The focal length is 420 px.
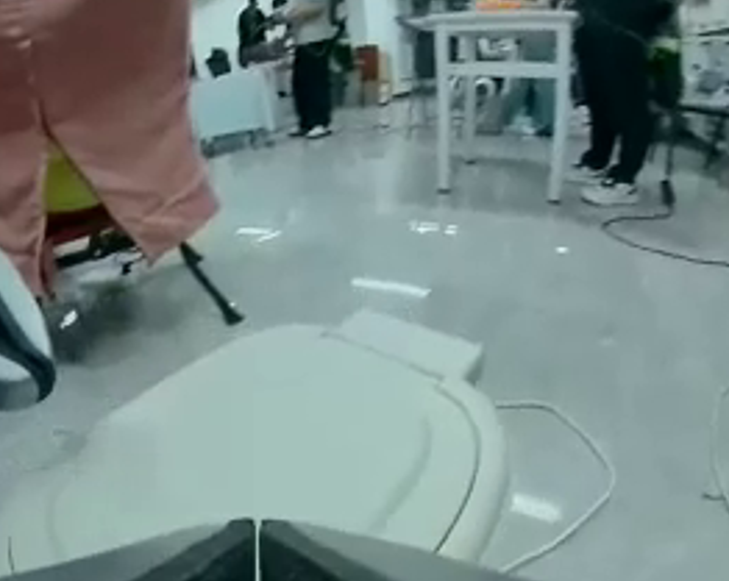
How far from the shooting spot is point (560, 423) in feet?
2.576

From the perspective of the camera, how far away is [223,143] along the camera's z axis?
382.5cm

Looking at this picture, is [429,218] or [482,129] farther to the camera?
[482,129]

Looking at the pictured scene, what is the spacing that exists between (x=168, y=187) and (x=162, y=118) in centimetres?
15.2

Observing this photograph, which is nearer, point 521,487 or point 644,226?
point 521,487

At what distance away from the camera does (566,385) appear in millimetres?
884

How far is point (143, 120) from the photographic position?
75.3 centimetres

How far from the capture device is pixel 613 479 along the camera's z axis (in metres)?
0.668

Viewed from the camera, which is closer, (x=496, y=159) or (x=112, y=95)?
(x=112, y=95)

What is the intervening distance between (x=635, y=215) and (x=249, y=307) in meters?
1.729

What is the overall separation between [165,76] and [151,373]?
686mm

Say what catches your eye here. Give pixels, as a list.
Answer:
- closed lid [293,432]

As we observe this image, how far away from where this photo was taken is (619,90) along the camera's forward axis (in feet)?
5.747

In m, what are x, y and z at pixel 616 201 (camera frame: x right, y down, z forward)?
(1.193, -0.418, 1.931)

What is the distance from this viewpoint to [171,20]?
27.26 inches

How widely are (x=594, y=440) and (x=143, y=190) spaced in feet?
3.331

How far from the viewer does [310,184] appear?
7.878 ft

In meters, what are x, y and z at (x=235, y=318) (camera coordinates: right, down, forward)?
(-0.350, 0.075, 1.110)
